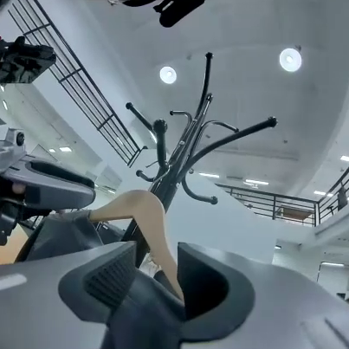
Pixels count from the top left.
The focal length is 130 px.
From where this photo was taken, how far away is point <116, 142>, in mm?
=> 3773mm.
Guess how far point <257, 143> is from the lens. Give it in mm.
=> 4567mm.
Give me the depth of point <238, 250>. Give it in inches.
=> 75.8in.
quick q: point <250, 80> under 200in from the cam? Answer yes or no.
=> Yes.
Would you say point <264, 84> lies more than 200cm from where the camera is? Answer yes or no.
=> Yes.
